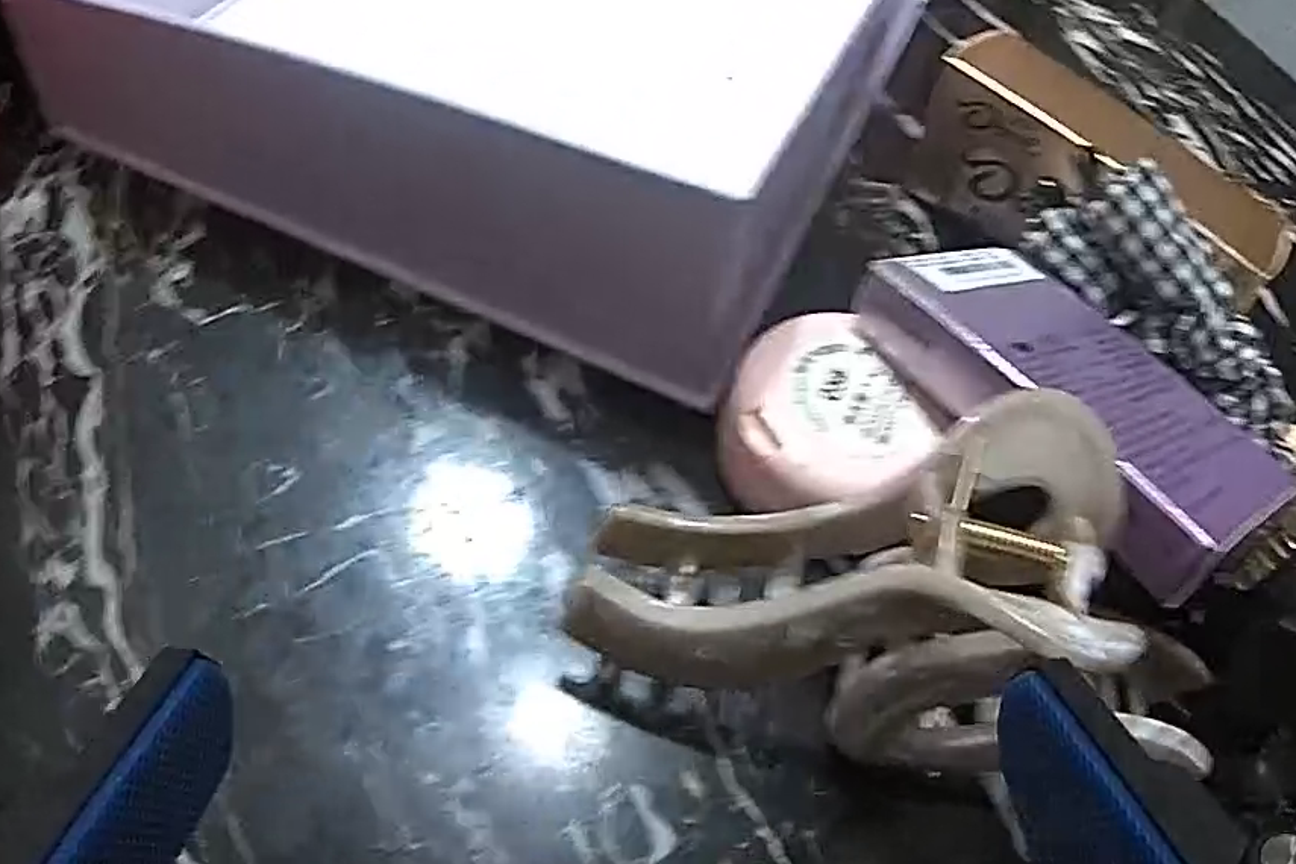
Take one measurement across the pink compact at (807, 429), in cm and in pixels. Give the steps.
Actual size: about 4.1 cm
Edges: (731, 491), (889, 365)
Apparent size = sqrt((889 - 731)^2 + (491 - 365)^2) = 202 px
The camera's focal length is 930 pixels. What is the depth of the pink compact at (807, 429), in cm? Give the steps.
Distance from the camera = focal length * actual size / apparent size = 930 * 4.1 / 202 = 18.9 cm
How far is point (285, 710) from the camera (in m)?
0.157
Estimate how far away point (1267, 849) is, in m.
0.062
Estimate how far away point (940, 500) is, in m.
0.131
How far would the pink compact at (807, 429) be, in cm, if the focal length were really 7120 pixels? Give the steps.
Distance from the camera = focal length * actual size / apparent size = 7120 * 4.1 / 202 = 144.5 cm
